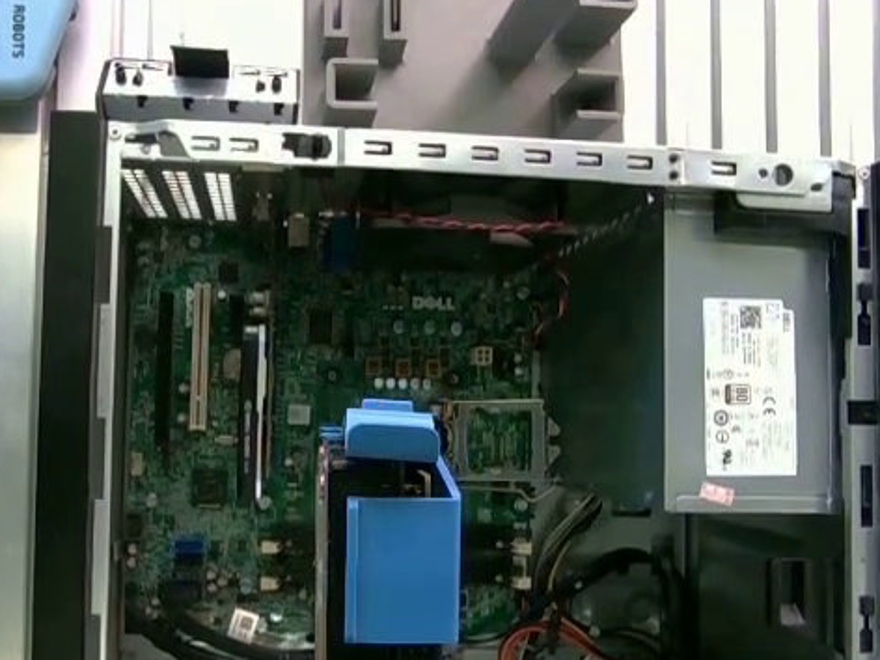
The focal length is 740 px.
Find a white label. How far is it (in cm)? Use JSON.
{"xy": [750, 351], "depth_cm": 32.1}
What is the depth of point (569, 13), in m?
0.45
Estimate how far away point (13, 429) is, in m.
0.44
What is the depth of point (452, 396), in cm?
45.0
